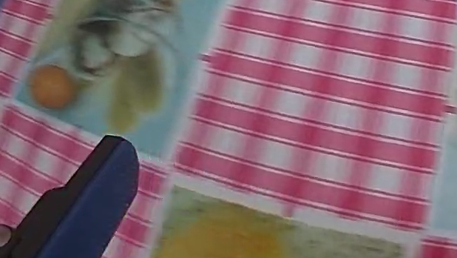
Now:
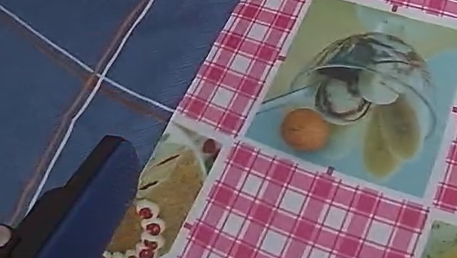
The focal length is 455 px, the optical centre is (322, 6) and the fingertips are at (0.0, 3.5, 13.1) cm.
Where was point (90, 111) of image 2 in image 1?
out of view
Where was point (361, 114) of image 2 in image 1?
[109, 68]
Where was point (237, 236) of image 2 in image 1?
[4, 197]
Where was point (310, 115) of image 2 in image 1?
[53, 70]
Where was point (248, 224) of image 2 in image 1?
[12, 185]
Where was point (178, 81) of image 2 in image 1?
out of view
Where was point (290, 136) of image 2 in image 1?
[35, 93]
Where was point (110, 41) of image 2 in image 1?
out of view
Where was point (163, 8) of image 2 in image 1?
out of view
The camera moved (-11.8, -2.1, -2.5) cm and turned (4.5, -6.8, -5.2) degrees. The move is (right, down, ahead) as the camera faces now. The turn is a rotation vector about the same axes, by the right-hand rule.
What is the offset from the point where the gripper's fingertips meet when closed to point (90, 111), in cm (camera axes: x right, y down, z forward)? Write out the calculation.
In image 1: out of view, so can't triangulate
Depth: about 28.7 cm
Right of the camera: about -16.5 cm
Down from the camera: about 7.5 cm
Offset = (right, down, depth) - fingertips = (-16.5, 7.5, 28.7) - (0.0, 3.5, 13.1) = (-16.5, 4.0, 15.6) cm
Between the fingers? no
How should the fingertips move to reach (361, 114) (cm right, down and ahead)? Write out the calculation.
In image 1: (109, 68)
Lens distortion: too large to triangulate
Depth: about 26.9 cm
Right of the camera = (x - centre x) * depth / focal length = (361 - 322) * 26.9 / 455 = 2.3 cm
Down from the camera = (y - centre y) * depth / focal length = (114 - 6) * 26.9 / 455 = 6.4 cm
Offset = (right, down, depth) - fingertips = (2.3, 6.4, 26.9) - (0.0, 3.5, 13.1) = (2.3, 2.9, 13.8) cm
Between the fingers? no
